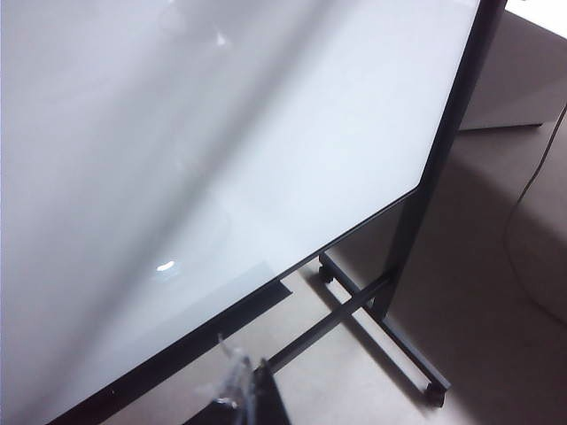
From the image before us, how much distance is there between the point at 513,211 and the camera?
1.555m

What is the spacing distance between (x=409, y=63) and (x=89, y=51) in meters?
0.347

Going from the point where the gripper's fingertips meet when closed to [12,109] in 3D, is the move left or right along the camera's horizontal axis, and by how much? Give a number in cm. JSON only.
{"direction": "left", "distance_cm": 16.2}

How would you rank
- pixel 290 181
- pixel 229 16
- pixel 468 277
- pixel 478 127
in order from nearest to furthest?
pixel 229 16 < pixel 290 181 < pixel 468 277 < pixel 478 127

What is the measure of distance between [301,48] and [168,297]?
309 millimetres

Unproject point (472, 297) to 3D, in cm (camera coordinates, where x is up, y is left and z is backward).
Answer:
(-27.8, -59.7, -133.0)

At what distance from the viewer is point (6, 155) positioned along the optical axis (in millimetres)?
262

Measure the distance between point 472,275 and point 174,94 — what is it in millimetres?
1325

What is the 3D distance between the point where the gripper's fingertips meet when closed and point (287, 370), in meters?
1.190

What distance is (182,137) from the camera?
1.108 feet

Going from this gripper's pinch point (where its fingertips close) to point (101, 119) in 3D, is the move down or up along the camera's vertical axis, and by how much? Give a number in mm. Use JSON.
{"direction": "up", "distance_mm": 105}

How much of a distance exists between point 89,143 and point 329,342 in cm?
109.5

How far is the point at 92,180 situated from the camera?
31.2 centimetres

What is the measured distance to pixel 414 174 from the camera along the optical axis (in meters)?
0.677

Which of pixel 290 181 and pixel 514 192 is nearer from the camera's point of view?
pixel 290 181

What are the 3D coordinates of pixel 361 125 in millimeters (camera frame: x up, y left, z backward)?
(107, -84, -486)

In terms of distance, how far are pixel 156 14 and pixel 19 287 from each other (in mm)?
246

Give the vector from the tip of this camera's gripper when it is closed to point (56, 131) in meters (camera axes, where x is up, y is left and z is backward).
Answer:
(0.093, 0.149, -0.177)

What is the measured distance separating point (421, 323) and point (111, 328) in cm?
105.9

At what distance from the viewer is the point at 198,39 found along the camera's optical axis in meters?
0.291

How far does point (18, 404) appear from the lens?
427 mm

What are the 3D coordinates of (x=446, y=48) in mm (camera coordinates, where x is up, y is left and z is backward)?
(202, -190, -493)

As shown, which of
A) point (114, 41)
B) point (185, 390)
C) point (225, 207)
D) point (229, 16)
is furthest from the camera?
point (185, 390)

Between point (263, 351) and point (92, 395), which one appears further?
point (263, 351)

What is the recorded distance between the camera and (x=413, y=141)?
0.596 metres

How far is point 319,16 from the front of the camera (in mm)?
344

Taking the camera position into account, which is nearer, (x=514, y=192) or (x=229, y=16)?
(x=229, y=16)
